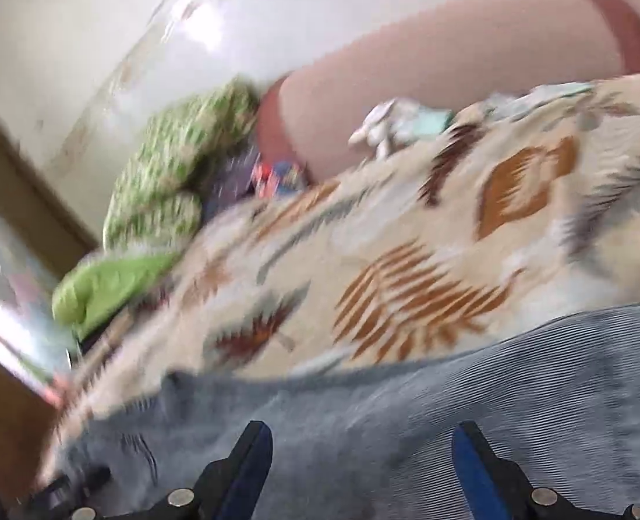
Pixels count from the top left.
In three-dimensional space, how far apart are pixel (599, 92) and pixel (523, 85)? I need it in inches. roughly 5.3in
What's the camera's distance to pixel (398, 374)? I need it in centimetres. roughly 20.6cm
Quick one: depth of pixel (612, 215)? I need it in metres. roughly 0.216m
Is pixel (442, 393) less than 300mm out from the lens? yep
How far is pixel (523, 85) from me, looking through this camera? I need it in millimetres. roughly 478mm
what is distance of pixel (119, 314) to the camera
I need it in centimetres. roughly 67.1cm
